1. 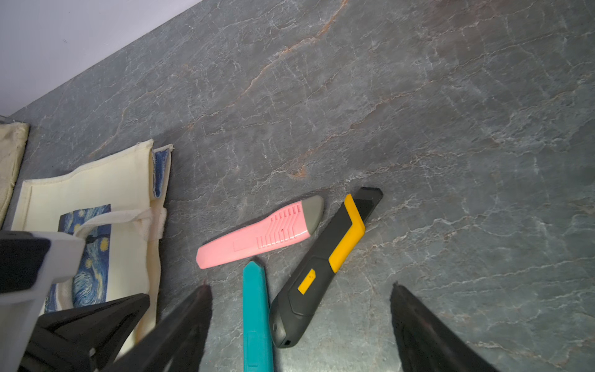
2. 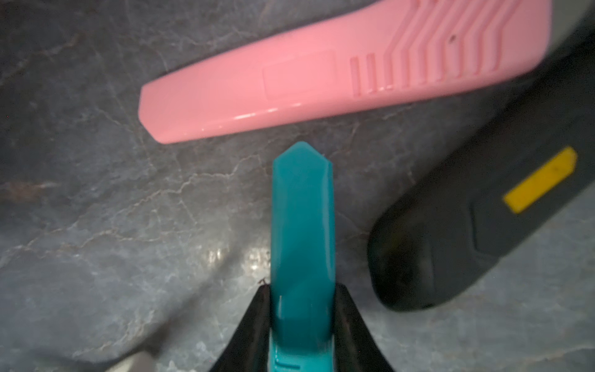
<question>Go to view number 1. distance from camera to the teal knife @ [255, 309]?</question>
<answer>0.197 m.</answer>
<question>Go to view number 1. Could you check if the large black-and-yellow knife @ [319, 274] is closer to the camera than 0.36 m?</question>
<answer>Yes.</answer>
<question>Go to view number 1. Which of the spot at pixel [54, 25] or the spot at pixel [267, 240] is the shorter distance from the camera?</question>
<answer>The spot at pixel [267, 240].</answer>
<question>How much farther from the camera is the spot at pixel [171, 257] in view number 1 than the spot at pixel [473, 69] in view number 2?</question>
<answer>0.193 m.</answer>
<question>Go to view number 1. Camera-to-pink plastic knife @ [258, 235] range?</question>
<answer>0.210 m.</answer>
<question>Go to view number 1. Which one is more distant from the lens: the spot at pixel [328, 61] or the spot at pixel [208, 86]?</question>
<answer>The spot at pixel [208, 86].</answer>
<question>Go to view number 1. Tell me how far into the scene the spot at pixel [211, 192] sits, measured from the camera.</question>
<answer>0.254 m.</answer>
